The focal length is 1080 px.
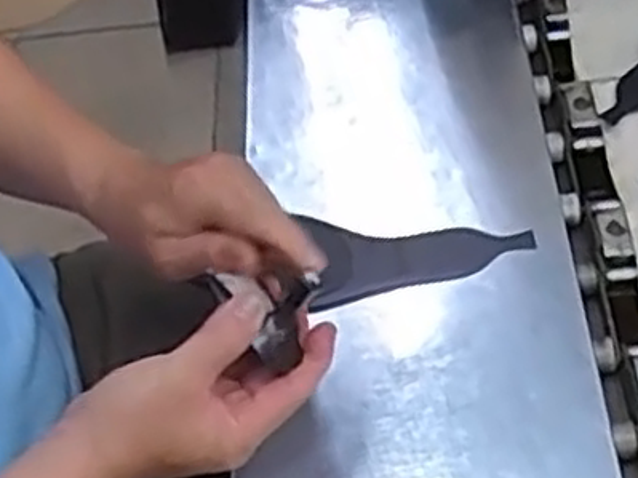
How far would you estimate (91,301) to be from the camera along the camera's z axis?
854 millimetres

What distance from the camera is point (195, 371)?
582 millimetres

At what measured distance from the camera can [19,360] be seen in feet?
2.320

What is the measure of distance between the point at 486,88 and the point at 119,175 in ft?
1.118

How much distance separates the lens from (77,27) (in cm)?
231.7

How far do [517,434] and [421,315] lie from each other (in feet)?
0.364

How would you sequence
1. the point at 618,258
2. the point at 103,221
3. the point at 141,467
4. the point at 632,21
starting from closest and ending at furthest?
the point at 141,467 < the point at 103,221 < the point at 618,258 < the point at 632,21

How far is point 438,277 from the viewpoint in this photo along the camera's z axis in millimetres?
746

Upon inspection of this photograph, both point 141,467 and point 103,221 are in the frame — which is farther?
point 103,221

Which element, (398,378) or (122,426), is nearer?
(122,426)

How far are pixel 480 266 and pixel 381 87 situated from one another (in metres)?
0.206

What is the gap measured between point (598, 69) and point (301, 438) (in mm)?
418

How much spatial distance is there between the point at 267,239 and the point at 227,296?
39 millimetres

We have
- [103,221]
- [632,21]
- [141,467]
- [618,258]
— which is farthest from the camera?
[632,21]

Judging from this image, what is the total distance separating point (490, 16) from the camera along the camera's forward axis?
3.135 ft

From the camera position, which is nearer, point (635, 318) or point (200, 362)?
point (200, 362)

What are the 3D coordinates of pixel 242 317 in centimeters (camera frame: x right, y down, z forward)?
(-4.1, 4.3, 59.8)

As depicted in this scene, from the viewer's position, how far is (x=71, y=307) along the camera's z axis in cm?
85.5

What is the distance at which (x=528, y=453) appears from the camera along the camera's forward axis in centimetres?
64.9

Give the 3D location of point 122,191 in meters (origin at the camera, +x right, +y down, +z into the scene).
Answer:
(-0.117, -0.029, 0.665)

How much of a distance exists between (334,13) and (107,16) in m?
1.403

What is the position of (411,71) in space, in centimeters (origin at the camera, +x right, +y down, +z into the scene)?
(7.7, -13.9, 89.0)

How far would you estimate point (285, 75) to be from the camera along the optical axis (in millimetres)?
898
